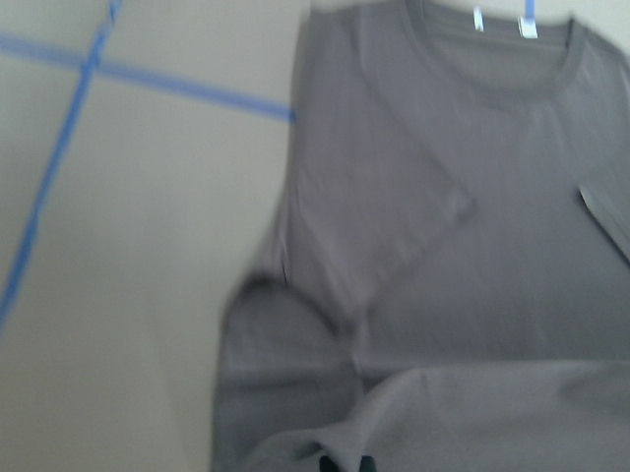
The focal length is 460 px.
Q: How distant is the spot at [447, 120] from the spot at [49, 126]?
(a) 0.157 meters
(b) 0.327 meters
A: (b)
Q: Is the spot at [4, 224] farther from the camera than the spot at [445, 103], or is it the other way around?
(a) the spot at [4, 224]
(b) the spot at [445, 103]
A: (b)
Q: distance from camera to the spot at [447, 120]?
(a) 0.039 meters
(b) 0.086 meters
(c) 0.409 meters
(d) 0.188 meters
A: (c)
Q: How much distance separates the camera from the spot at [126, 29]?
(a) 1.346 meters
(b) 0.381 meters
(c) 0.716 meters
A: (b)
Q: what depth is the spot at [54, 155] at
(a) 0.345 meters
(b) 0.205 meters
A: (a)
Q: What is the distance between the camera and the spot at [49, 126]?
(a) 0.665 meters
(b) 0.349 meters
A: (b)
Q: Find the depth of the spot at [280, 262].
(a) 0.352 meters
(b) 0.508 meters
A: (a)
